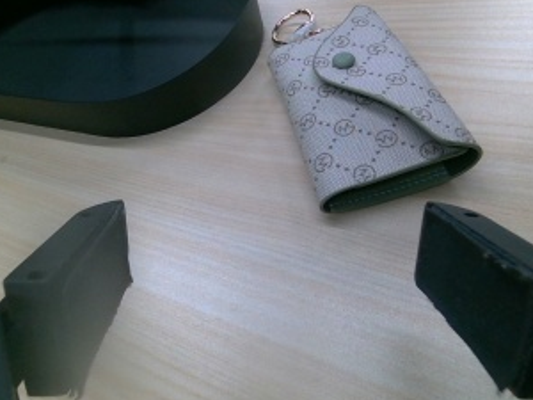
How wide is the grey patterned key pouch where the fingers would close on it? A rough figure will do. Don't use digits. six centimetres
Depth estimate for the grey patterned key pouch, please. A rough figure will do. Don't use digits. sixteen centimetres
